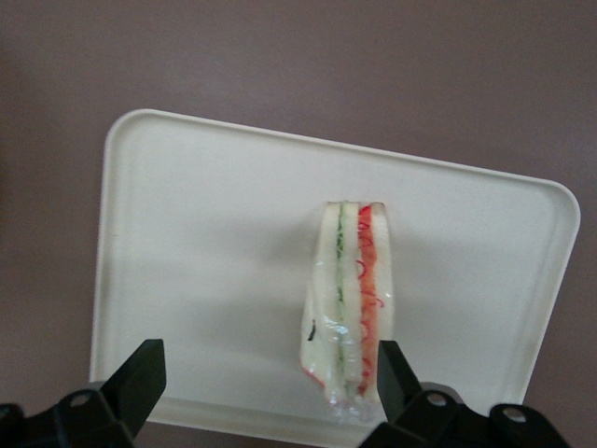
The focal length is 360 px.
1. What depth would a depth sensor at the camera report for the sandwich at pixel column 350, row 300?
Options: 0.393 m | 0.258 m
0.258 m
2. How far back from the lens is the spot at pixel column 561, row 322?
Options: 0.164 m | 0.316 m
0.316 m
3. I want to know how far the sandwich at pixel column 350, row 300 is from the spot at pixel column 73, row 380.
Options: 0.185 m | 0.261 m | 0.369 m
0.261 m
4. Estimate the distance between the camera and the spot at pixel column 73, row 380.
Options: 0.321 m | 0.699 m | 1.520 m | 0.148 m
0.321 m
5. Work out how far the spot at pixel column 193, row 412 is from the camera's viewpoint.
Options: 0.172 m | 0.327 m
0.327 m
